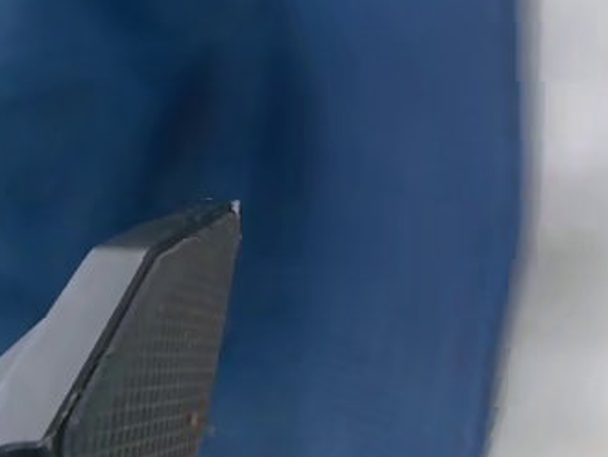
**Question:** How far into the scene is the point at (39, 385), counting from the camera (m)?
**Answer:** 0.066

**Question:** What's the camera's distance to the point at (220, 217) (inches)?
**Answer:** 3.9

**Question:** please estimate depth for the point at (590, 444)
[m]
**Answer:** 0.160

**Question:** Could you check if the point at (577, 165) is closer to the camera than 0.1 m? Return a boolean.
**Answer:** False

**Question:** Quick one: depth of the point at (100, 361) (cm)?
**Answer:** 6.8

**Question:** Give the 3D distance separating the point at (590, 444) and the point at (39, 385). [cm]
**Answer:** 13.2

